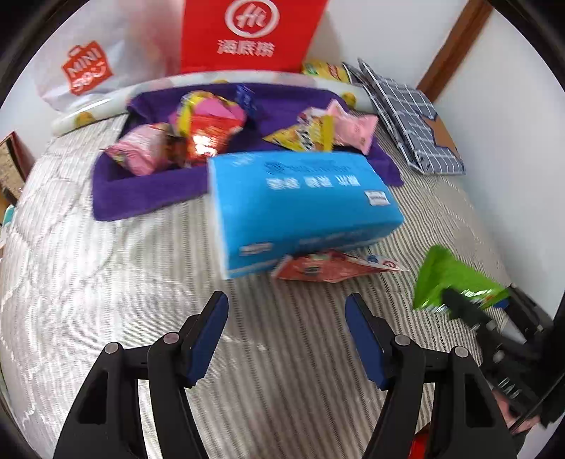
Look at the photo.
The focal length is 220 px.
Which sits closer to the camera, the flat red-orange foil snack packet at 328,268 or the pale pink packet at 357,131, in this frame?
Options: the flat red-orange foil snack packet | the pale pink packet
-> the flat red-orange foil snack packet
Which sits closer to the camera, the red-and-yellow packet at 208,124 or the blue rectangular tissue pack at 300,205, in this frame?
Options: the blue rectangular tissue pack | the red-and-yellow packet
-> the blue rectangular tissue pack
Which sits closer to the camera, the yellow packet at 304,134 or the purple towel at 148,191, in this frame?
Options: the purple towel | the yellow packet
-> the purple towel
